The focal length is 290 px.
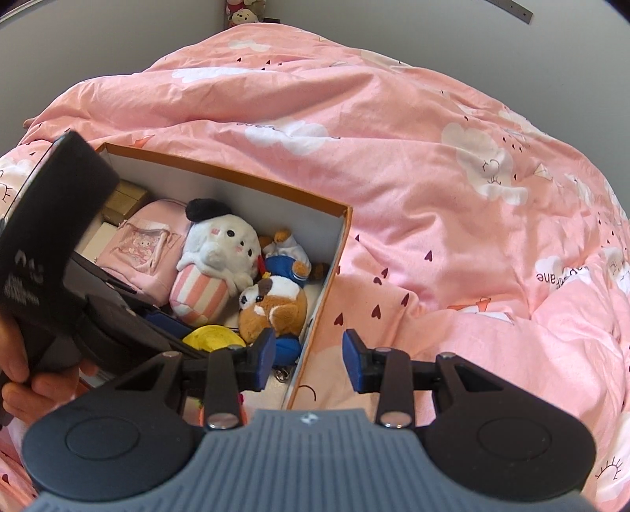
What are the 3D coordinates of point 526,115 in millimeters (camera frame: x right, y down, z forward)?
(1316, -911, 1260)

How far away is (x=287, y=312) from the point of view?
0.774ft

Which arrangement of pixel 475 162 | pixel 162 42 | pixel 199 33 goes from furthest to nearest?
pixel 199 33, pixel 162 42, pixel 475 162

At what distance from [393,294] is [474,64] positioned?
1738 millimetres

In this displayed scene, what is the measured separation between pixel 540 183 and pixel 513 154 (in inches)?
5.81

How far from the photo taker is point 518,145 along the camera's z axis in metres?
0.496

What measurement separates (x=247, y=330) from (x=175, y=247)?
11.1 centimetres

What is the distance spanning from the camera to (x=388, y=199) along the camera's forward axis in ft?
1.152

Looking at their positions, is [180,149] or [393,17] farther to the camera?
[393,17]

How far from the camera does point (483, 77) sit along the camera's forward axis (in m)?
1.247

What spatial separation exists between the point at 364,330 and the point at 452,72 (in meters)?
1.781

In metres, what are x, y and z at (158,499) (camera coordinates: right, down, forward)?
(-0.025, 0.038, 0.032)

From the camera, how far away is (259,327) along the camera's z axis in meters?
0.236

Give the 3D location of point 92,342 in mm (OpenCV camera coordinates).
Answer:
(-97, 34, 102)

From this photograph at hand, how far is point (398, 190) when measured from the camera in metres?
0.349

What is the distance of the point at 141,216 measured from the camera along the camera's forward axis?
0.923ft

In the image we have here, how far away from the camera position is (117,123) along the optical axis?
0.404m

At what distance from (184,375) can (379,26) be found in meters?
1.957

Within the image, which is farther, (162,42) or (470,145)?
(162,42)

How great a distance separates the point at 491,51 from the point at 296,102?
1.580 meters

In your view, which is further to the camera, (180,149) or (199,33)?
(199,33)

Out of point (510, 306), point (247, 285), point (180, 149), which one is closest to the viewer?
point (247, 285)

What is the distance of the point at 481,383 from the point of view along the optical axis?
0.231 ft
